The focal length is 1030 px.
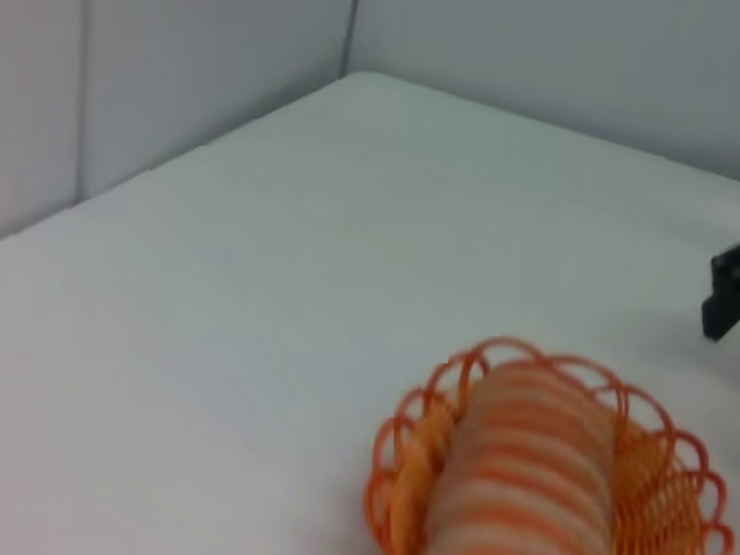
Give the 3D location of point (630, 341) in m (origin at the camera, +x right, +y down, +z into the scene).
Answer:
(0.138, 0.034, 0.559)

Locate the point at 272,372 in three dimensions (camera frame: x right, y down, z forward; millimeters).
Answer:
(-44, 43, 472)

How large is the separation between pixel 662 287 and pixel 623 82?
247 millimetres

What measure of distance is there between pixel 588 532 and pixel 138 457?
0.565ft

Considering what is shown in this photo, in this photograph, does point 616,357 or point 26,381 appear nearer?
point 26,381

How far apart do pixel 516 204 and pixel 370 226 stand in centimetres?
12.2

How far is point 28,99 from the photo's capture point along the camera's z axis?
1.645 feet

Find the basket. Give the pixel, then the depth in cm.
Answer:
(679, 535), 38.3 cm

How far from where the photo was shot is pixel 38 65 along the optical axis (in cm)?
49.8

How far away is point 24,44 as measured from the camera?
0.482 meters

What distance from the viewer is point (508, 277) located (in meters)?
0.598

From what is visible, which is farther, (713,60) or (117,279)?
(713,60)

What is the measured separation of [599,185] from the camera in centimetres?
75.0

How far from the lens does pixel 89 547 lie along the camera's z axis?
0.360 metres

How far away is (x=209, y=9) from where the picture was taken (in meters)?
0.626

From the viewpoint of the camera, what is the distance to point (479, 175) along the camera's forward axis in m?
0.726

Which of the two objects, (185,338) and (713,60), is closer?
(185,338)

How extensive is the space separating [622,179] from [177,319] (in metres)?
0.404
